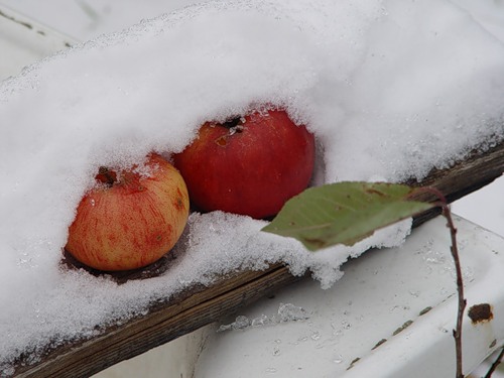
Input: Judge whether the red apple seen at (248, 164) lies more than 300 millimeters away from the camera.
Output: Yes
Input: Judge whether the green leaf lies more than 300 millimeters away from the camera.
Output: Yes
Input: Judge whether point (154, 253) lies more than 400 millimeters away from the camera.
Output: Yes
Input: Judge whether point (342, 301) lies more than 1400 millimeters away from the camera.
Output: No
Input: Judge whether point (193, 24) lies more than 1000 millimeters away from the camera.
Output: No
Input: Judge whether point (138, 288) lies more than 260 millimeters away from the camera.
Output: Yes
Input: Could you tell me how far apart the green leaf seen at (345, 212) and the red apple seen at (248, 164) really are? A rough figure will do.
Output: Approximately 172 millimeters
